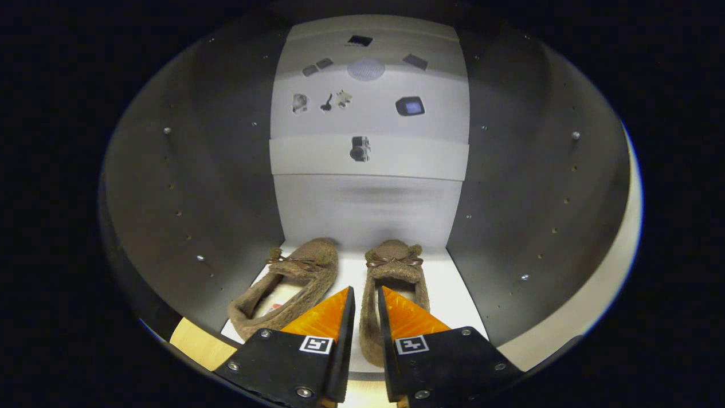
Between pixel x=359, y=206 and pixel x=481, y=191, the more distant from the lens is pixel x=359, y=206.
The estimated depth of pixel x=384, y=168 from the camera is 30.8 cm.
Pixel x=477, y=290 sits 20.3 cm from the camera.
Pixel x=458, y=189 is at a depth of 30.6 cm.
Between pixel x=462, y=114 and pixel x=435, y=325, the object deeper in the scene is pixel x=462, y=114.
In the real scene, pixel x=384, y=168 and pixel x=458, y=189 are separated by 14.0 cm, point to point.
